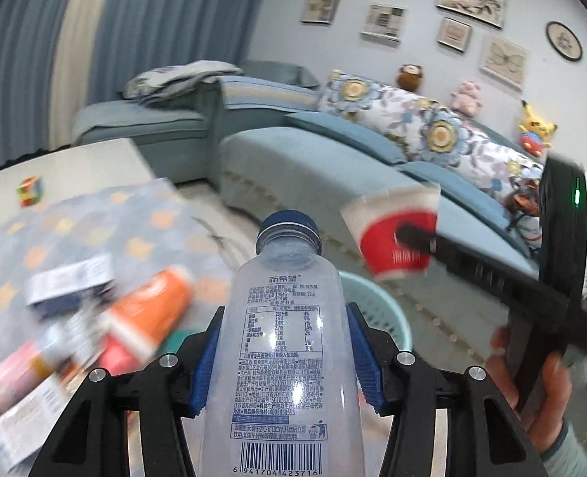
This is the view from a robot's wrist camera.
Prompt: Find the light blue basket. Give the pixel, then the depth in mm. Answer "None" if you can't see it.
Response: (388, 301), 502 mm

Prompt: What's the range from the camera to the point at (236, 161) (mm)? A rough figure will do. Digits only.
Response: 1124

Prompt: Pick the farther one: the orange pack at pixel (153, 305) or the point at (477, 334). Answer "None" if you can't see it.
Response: point at (477, 334)

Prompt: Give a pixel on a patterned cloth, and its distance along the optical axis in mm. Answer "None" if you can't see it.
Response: (83, 223), 360 mm

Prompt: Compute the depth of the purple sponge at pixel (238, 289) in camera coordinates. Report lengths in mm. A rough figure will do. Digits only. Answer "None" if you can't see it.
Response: None

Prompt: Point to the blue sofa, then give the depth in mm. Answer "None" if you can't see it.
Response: (330, 165), 887 mm

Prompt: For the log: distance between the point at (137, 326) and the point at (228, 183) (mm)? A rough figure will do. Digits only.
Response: 1080

